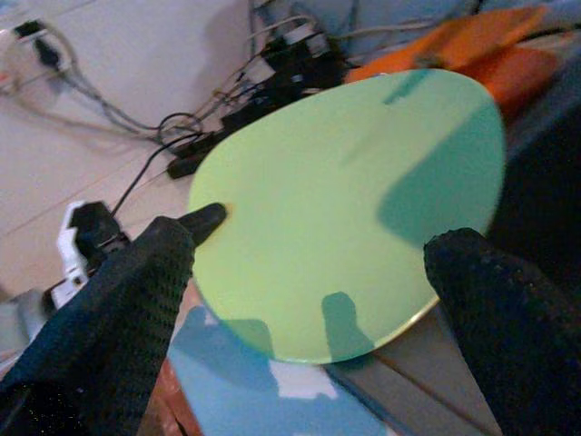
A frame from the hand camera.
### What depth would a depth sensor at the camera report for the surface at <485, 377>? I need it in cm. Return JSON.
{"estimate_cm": 7.4}

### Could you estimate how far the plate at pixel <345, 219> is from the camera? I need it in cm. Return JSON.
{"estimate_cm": 22.2}

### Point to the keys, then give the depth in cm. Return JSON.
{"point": null, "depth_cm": null}

